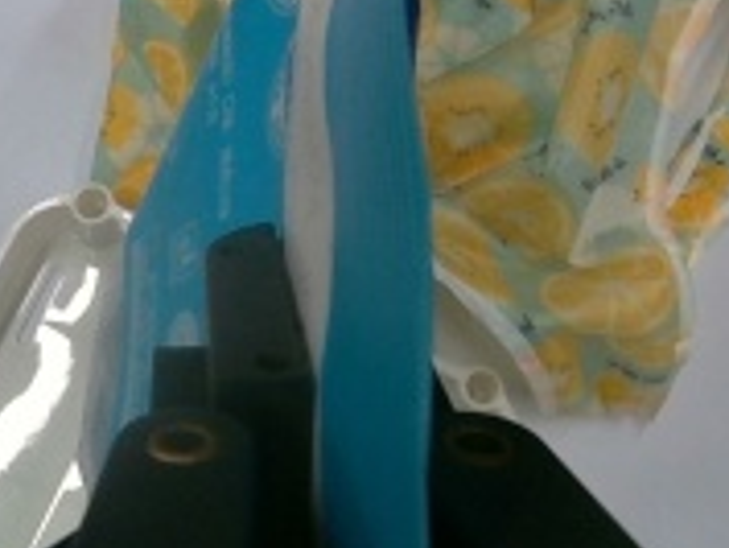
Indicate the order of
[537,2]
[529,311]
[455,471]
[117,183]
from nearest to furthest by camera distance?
[455,471] → [529,311] → [117,183] → [537,2]

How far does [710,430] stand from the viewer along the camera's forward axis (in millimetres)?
403

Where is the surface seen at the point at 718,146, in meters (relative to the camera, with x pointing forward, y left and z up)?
(0.429, -0.153, 0.057)

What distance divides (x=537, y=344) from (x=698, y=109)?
0.552 feet

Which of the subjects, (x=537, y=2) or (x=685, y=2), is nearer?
(x=685, y=2)

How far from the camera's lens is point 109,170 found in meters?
0.35

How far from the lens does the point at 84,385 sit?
0.35m

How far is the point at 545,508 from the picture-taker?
70 mm

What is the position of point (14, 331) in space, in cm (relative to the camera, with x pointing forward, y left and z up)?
(34.4, 14.2, -2.4)

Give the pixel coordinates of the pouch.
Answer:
(352, 162)

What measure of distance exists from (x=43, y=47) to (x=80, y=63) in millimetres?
18

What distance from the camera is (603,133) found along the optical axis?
332 millimetres

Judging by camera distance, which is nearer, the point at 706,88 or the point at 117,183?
the point at 117,183

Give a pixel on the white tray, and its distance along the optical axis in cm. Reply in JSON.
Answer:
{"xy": [2, 447], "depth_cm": 33.5}

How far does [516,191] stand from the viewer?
0.33 m

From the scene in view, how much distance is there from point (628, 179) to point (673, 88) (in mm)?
46

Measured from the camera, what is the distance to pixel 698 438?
401 mm

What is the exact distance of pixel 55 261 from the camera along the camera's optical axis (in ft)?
1.16

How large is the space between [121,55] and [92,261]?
8.8 cm
